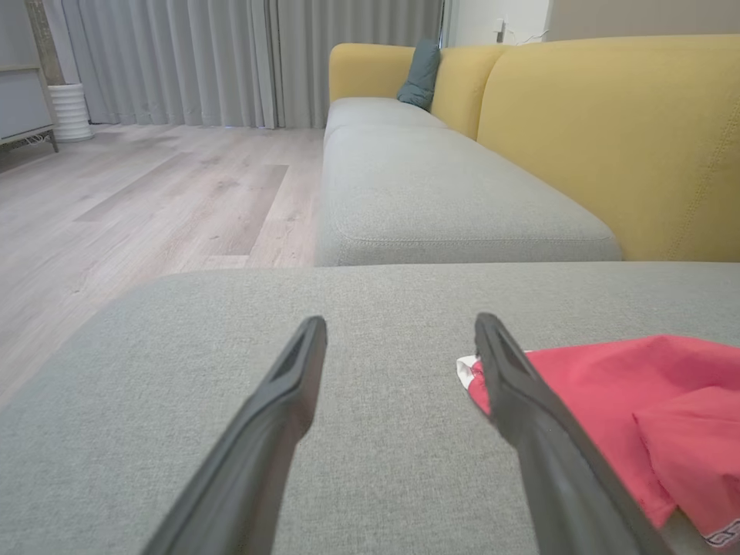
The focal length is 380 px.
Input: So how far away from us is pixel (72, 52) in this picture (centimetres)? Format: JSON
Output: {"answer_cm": 315.8}
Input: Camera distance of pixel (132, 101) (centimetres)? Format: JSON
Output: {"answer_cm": 341.4}
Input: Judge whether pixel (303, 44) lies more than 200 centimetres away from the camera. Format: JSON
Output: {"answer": true}
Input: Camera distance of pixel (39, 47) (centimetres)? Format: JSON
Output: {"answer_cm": 262.0}
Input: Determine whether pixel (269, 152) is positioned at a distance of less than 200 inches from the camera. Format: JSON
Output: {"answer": true}
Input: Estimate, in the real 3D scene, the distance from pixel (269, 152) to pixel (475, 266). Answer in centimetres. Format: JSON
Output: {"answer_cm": 253.2}
